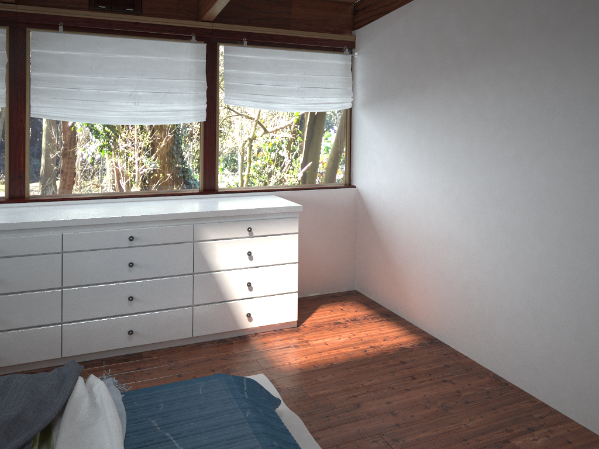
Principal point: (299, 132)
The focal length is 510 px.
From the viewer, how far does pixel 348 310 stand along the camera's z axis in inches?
158

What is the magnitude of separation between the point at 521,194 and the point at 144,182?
264cm

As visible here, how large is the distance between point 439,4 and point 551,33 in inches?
38.2

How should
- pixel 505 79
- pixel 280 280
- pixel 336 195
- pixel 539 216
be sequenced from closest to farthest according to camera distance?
pixel 539 216 < pixel 505 79 < pixel 280 280 < pixel 336 195

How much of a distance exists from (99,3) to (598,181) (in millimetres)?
3423

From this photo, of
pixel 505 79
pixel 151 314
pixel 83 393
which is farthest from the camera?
pixel 151 314

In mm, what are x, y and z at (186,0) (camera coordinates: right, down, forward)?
(-895, -1047, 4058)

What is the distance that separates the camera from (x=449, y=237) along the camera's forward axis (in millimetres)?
3394

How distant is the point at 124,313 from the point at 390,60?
263 cm

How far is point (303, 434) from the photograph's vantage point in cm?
238

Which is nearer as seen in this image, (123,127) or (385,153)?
(123,127)

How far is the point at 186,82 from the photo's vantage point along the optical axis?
393cm

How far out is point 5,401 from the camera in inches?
73.9

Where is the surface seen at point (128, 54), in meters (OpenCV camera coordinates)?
(-1.26, -0.57, 3.76)

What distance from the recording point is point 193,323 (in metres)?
3.34

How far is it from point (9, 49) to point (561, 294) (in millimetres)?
3727

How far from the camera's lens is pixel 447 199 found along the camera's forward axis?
3419mm

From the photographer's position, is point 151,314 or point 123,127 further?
point 123,127

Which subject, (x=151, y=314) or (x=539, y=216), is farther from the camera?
(x=151, y=314)

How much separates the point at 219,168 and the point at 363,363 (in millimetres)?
1831

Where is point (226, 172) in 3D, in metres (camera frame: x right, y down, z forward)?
(-0.60, 0.33, 4.15)

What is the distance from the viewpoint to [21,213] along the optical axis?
3.21m

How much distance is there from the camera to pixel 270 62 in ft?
13.8
